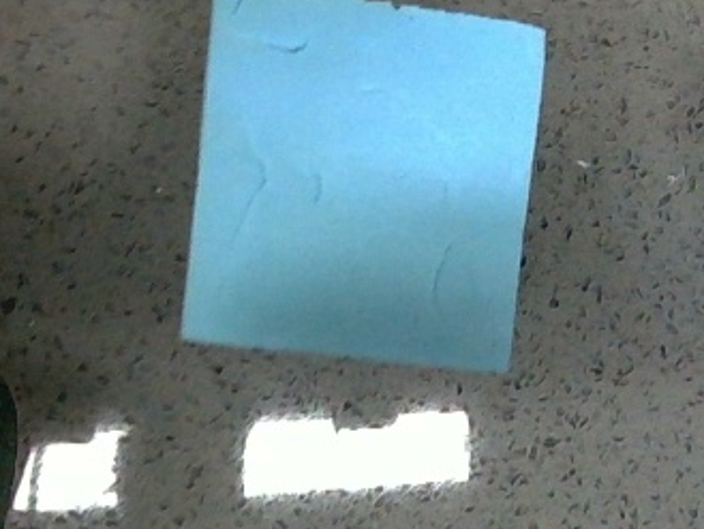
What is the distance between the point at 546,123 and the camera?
0.216 metres

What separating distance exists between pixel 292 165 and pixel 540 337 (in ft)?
0.324

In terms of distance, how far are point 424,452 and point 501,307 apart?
7.1 centimetres

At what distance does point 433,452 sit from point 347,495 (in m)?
0.023

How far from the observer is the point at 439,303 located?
5.79 inches

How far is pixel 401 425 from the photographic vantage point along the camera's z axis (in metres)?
0.208

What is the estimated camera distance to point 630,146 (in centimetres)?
22.1

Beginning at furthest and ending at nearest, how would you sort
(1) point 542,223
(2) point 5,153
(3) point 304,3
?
1. (1) point 542,223
2. (2) point 5,153
3. (3) point 304,3

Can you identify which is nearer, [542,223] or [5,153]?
[5,153]

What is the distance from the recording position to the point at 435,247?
0.147 metres

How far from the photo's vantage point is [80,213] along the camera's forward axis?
191 millimetres

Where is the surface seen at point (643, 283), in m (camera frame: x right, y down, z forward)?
(0.073, 0.005, 0.222)

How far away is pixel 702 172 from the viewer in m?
0.225

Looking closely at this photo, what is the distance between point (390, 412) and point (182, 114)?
86 mm

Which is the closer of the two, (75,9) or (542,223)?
(75,9)

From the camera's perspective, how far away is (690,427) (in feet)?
0.736

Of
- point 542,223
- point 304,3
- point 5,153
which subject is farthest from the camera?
point 542,223

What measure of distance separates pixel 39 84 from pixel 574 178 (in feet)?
0.429

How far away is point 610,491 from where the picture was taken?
0.721 ft

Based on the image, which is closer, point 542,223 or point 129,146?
point 129,146

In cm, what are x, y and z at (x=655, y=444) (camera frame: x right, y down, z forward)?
(7.7, 4.6, 22.2)

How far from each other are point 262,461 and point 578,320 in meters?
0.086

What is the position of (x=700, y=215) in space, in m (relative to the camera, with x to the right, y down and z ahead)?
(0.089, -0.013, 0.225)
